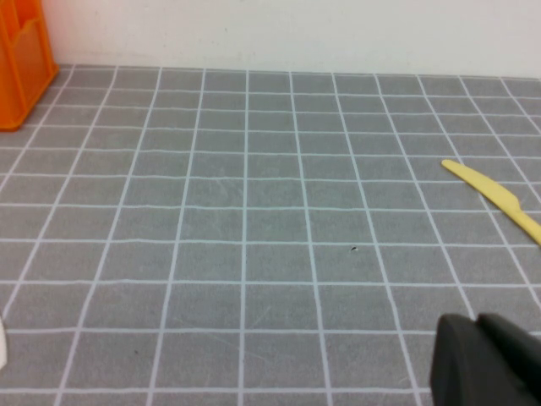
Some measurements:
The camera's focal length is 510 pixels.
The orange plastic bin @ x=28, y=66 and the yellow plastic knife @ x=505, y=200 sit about seventeen inches from each other.
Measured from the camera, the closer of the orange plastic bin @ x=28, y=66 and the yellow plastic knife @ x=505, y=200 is the yellow plastic knife.
